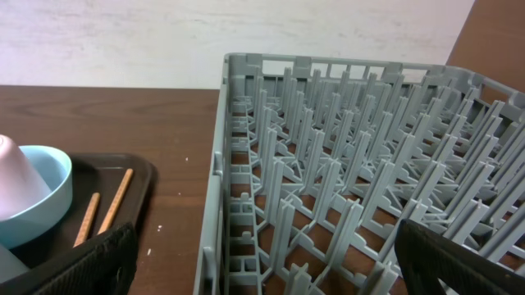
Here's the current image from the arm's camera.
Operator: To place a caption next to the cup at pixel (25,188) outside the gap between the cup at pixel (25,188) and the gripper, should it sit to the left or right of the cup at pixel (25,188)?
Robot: left
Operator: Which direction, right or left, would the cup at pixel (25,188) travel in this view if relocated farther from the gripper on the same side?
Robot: left
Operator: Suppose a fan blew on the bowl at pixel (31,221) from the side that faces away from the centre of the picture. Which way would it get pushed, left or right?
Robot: right
